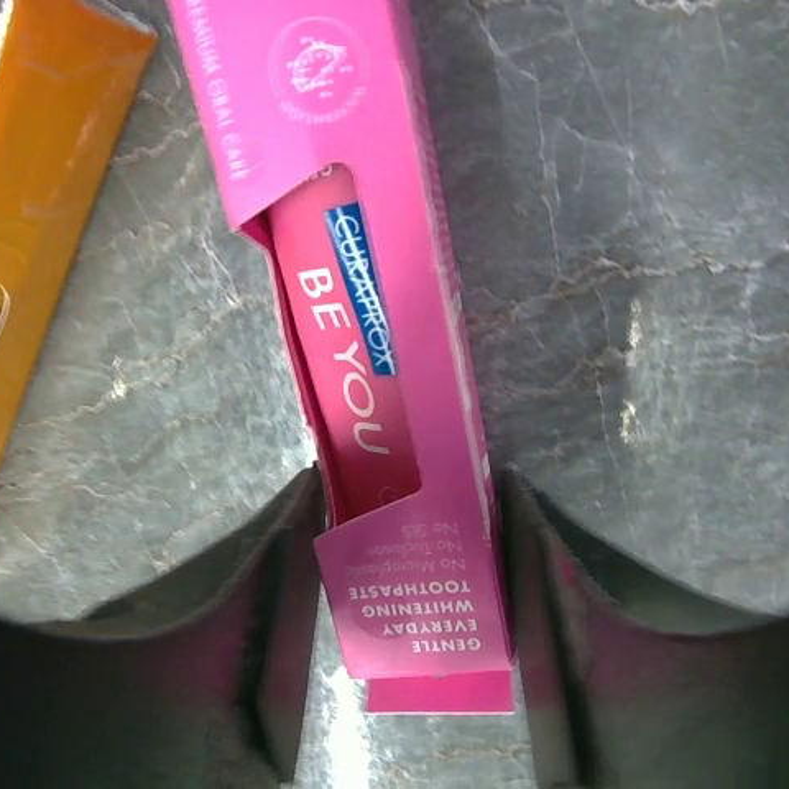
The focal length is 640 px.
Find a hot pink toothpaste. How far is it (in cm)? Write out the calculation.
Pixel: (321, 234)
Opposite edges: (308, 182), (382, 505)
Span in pixels = sqrt((382 - 308)^2 + (505 - 182)^2) = 331 px
Physical span: about 6.3 cm
Depth = focal length * physical span / span in pixels = 640 * 6.3 / 331 = 12.2 cm
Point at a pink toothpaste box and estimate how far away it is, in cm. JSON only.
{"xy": [306, 89], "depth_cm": 10.4}
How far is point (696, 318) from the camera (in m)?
0.14
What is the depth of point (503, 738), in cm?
17.5
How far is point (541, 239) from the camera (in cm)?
13.6
